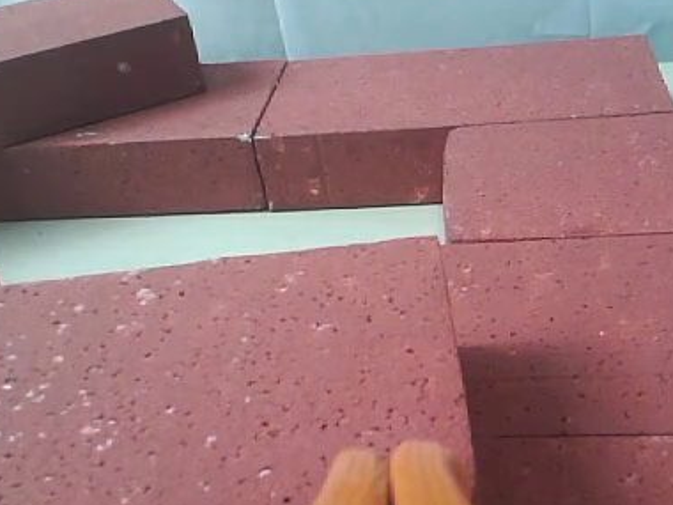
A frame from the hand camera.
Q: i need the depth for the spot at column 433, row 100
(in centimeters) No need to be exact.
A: approx. 52cm
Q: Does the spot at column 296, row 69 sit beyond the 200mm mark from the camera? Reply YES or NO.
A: YES
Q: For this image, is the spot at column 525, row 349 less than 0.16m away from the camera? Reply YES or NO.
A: NO
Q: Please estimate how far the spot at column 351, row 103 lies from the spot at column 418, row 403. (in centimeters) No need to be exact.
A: approx. 33cm
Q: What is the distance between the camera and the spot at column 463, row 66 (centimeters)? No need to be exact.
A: approx. 56cm
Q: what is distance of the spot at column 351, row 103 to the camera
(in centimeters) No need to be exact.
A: approx. 53cm
